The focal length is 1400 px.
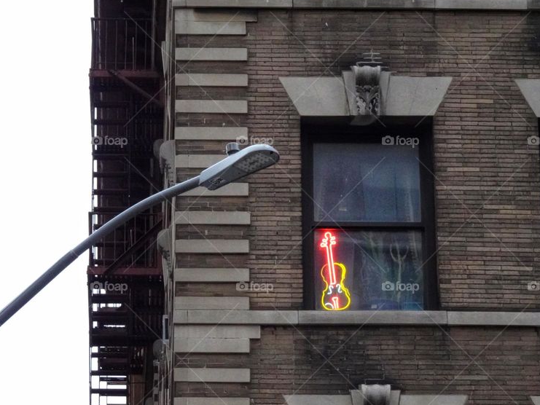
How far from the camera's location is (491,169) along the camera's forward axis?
51.8 feet

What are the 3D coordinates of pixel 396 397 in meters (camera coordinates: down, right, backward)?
(2.05, 1.33, -14.74)

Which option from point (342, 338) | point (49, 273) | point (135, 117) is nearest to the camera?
point (49, 273)

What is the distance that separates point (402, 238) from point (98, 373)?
16.9 metres

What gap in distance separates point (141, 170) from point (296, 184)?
41.2ft

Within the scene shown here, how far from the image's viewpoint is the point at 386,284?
15.7 m

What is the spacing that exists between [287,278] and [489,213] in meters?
2.39

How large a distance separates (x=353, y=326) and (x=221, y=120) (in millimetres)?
2782

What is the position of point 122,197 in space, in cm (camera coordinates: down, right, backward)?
(-11, -310, -2922)

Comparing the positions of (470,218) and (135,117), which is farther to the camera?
(135,117)

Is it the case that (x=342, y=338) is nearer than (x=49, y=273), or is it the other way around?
(x=49, y=273)

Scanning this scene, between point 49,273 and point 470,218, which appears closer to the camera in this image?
point 49,273

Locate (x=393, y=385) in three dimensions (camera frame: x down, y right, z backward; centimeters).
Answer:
(194, 131, -1485)

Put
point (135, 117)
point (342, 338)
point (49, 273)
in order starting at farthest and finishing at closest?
point (135, 117)
point (342, 338)
point (49, 273)

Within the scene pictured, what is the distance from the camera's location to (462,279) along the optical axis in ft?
50.4

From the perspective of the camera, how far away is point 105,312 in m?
26.9

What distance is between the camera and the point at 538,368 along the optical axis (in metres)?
15.0

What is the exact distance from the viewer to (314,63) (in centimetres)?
1603

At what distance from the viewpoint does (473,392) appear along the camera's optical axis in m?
14.9

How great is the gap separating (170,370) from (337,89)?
3.73m

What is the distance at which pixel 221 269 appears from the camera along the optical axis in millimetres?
15205

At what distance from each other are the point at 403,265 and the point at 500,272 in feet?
3.63

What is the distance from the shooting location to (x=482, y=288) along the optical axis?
15315 millimetres
